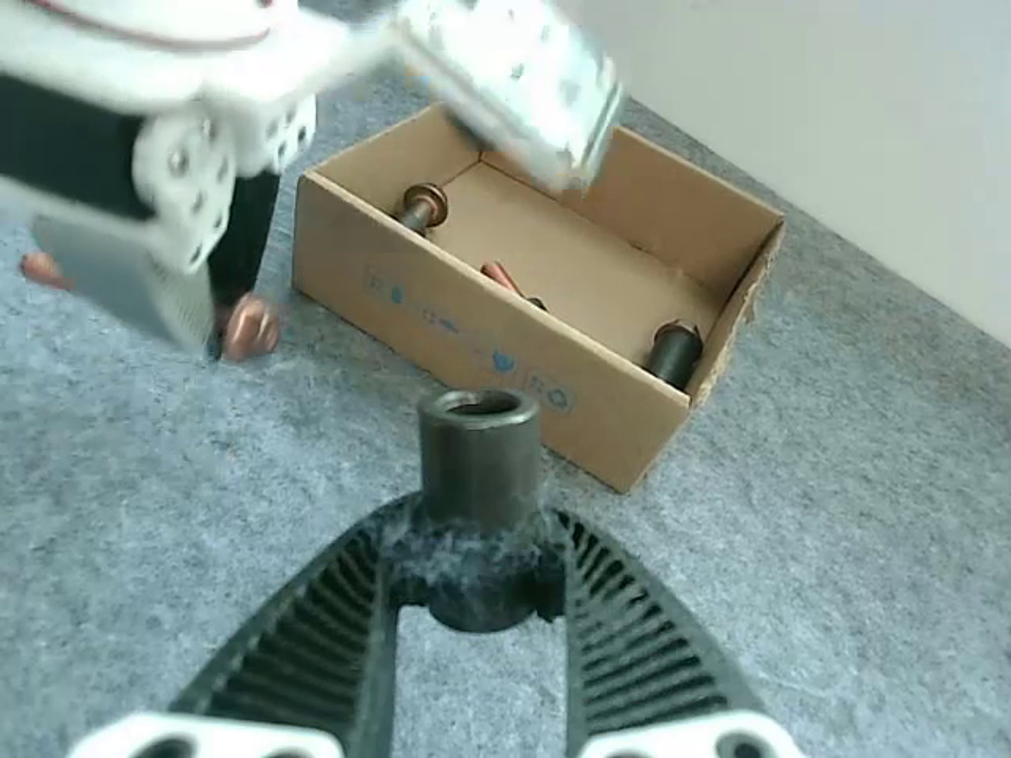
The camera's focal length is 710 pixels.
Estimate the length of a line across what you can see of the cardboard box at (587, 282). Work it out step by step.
True span ≈ 16.0 cm
Edge pixels: (364, 142), (724, 368)
Apparent span = sqrt((724 - 364)^2 + (368 - 142)^2) = 425 px
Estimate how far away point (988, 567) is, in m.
0.285
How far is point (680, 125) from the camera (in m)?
0.487
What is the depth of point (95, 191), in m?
0.130
